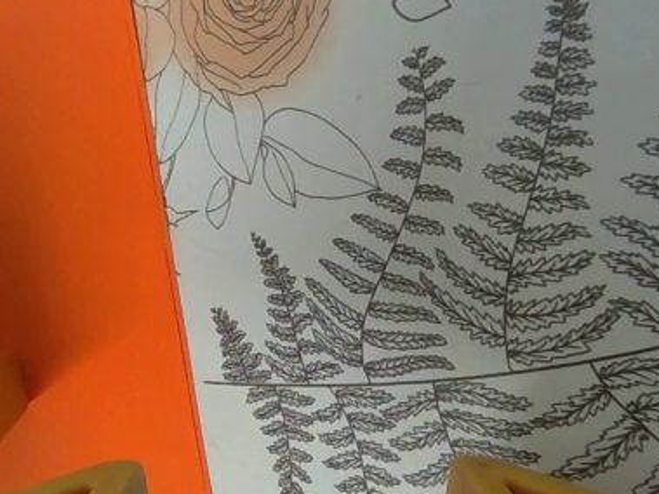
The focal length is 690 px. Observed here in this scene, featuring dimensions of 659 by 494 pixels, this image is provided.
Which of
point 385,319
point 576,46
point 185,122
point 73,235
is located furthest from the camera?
point 73,235

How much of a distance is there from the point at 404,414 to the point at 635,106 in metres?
0.058

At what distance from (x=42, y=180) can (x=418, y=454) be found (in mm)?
111

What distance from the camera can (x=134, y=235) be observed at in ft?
0.481

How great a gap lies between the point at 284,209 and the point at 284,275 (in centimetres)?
1.2

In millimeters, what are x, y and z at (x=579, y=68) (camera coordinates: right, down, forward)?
(32, -23, 89)

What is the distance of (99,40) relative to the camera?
144 millimetres

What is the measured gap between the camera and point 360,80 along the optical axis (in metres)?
0.109

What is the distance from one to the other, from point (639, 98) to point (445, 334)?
43mm

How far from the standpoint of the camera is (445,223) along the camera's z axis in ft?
0.339

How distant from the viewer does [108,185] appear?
0.489 ft

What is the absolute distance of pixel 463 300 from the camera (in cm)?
10.3

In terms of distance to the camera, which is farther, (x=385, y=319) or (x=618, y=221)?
(x=385, y=319)

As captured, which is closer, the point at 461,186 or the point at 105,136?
the point at 461,186

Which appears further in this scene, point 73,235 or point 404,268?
point 73,235

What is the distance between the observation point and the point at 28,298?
17.5 cm

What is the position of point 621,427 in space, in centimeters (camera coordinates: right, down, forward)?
(3.8, 2.4, 9.2)

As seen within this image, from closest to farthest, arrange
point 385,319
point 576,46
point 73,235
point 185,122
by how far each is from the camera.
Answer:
point 576,46 → point 385,319 → point 185,122 → point 73,235

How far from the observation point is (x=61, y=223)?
16.2 centimetres

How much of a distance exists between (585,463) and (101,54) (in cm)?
12.0

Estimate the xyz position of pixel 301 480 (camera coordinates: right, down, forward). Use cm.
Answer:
(-0.5, 4.4, 12.8)

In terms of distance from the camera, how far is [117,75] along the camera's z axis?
0.143m

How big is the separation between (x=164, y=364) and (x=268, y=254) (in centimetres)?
4.1
